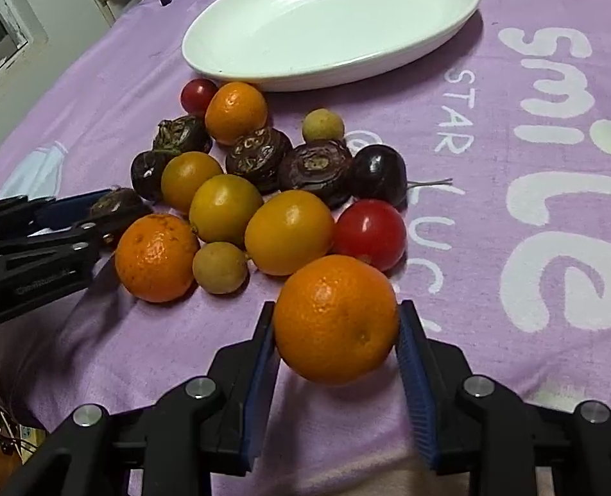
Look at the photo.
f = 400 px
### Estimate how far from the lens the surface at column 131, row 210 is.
approximately 21 centimeters

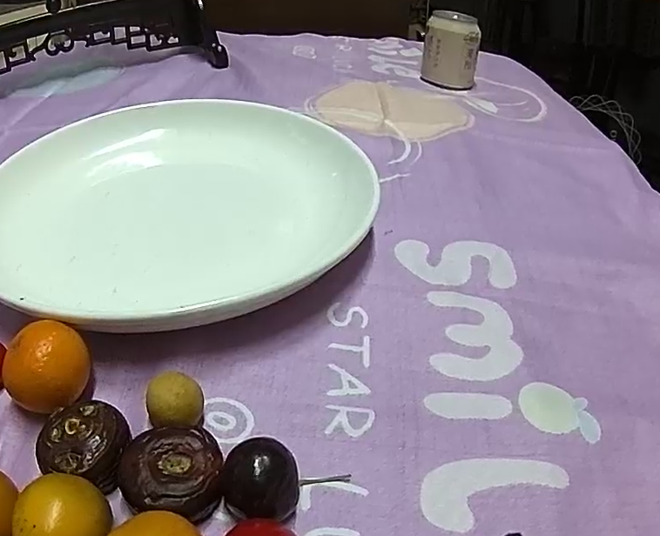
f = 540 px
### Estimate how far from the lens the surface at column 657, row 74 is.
approximately 148 centimeters

